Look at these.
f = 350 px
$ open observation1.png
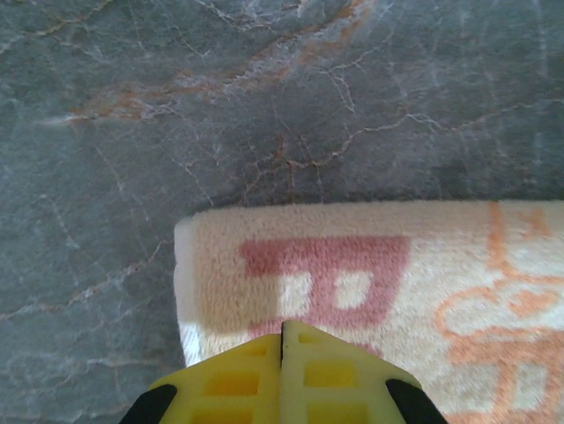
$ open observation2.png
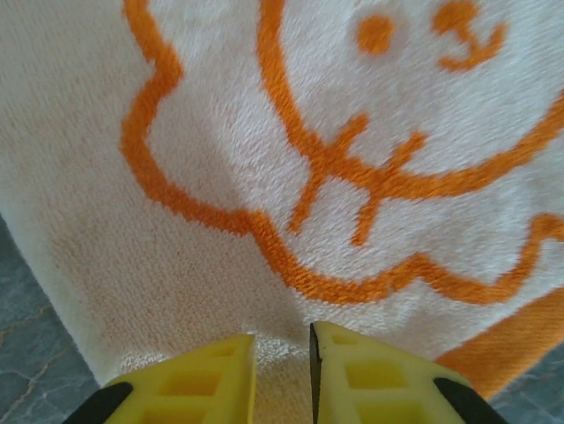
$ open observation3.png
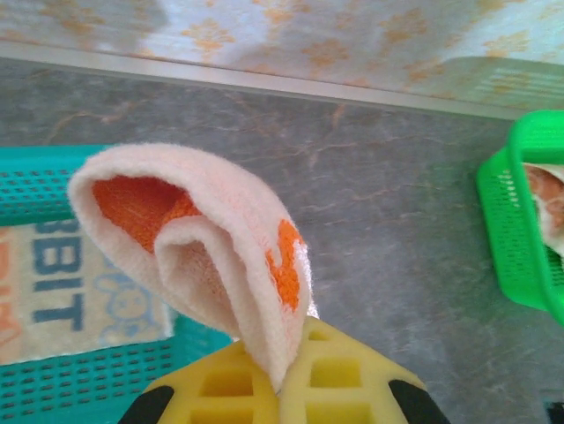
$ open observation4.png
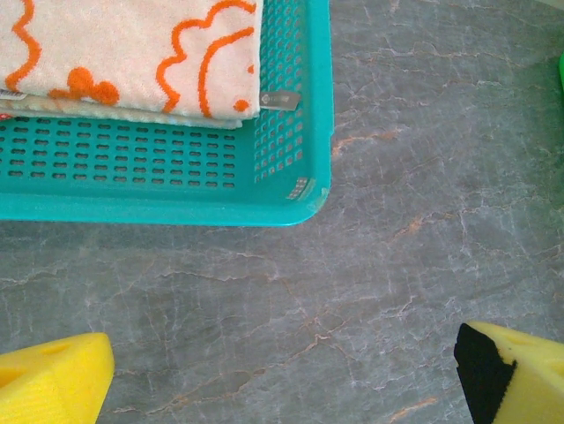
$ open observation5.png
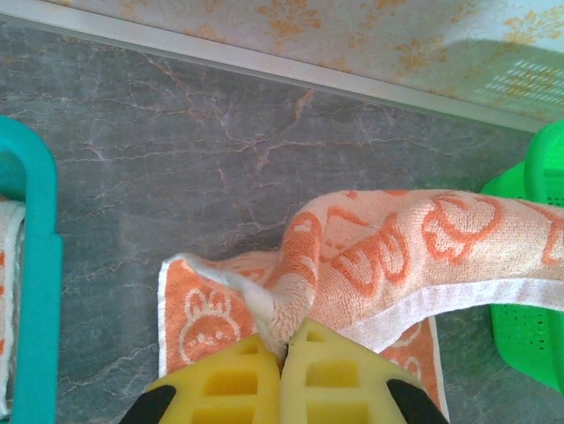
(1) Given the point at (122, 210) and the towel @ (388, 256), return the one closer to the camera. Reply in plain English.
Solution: The towel @ (388, 256), I think.
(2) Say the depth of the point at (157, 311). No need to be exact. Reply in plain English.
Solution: Around 276 millimetres.
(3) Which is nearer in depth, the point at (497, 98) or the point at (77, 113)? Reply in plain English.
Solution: It looks like the point at (77, 113) is nearer.
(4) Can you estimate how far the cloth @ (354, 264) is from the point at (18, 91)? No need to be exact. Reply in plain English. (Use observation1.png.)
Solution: Roughly 107 millimetres in a straight line.
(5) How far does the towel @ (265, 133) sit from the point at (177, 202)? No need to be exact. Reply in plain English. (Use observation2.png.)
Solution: Roughly 33 millimetres in a straight line.
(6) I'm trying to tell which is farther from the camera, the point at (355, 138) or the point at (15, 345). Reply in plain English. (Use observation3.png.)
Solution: The point at (355, 138) is further.
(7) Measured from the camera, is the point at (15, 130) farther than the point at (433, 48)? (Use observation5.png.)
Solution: No
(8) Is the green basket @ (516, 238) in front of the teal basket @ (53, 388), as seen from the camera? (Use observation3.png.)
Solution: No
